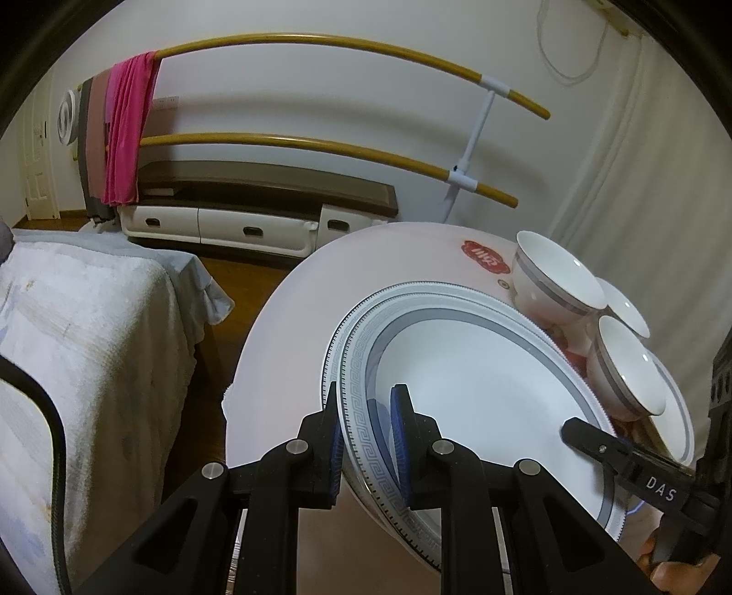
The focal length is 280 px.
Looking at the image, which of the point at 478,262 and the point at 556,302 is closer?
the point at 556,302

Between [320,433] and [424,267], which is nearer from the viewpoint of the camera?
[320,433]

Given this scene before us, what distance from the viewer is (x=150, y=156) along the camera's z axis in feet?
3.465

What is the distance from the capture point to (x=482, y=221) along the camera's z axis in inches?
53.65

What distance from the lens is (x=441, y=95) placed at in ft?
3.038

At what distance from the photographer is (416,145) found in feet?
3.625

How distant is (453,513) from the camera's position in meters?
0.049

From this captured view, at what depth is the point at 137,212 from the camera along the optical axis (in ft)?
3.147

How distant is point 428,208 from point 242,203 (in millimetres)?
885

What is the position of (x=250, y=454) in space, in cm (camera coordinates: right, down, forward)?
(-6.5, 7.9, 13.2)

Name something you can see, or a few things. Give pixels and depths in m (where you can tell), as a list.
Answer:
- low cabinet [256,215]: 1.006 m
- pink cloth [128,133]
- towel-covered bed [92,343]
- top plate [481,380]: 0.176 m
- round table [284,330]

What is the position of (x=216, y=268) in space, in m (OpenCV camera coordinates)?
(-0.716, -0.206, 1.172)

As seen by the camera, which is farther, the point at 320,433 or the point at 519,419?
the point at 519,419

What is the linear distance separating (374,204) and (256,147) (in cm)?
67.4

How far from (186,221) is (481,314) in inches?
49.89

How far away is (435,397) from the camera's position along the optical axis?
0.161 metres

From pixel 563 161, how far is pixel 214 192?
1679 mm

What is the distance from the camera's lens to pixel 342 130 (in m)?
1.070
